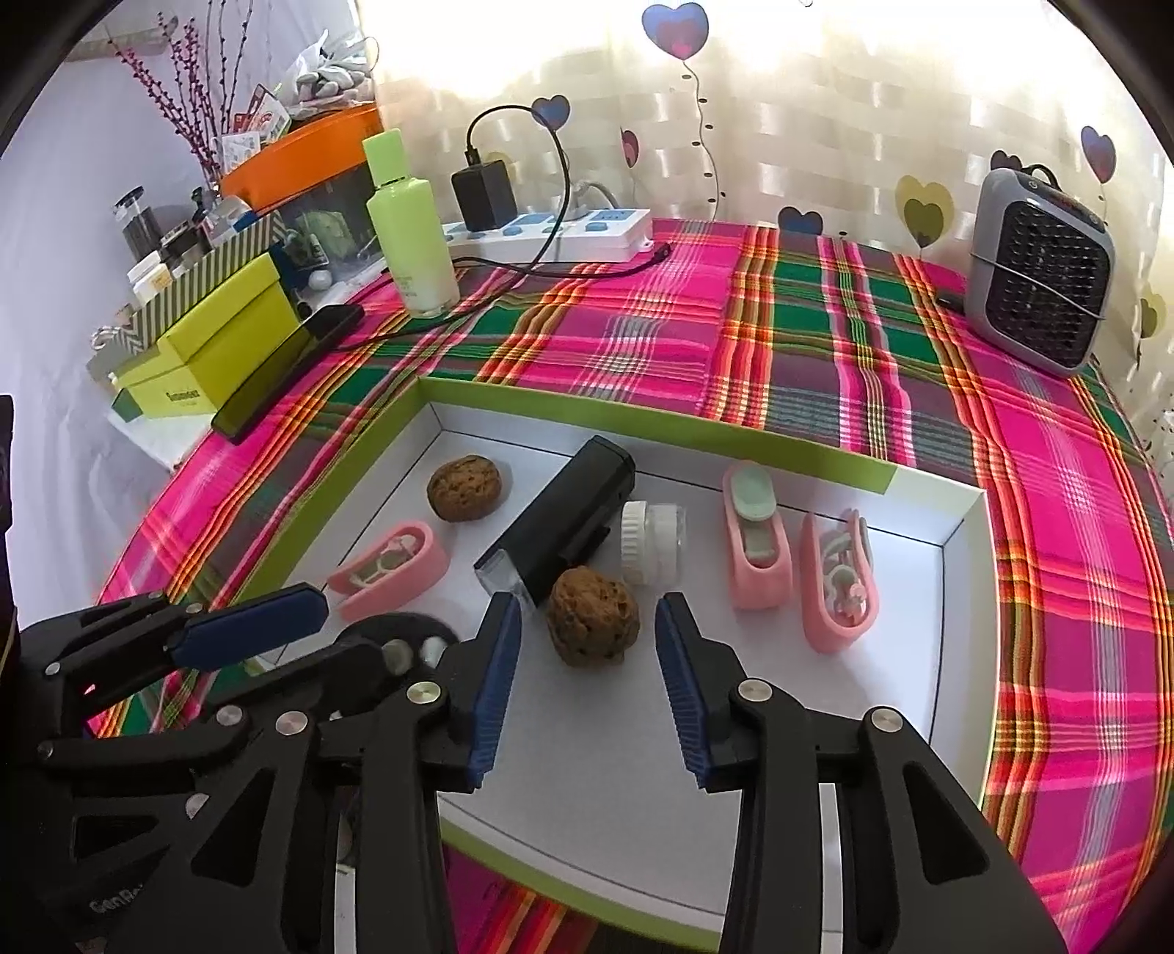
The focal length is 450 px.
Could you estimate the x, y, z coordinates of the walnut relative to the camera? I'd like them in mm, and the axes are x forward, y right, z down. -> (121, 3, 34)
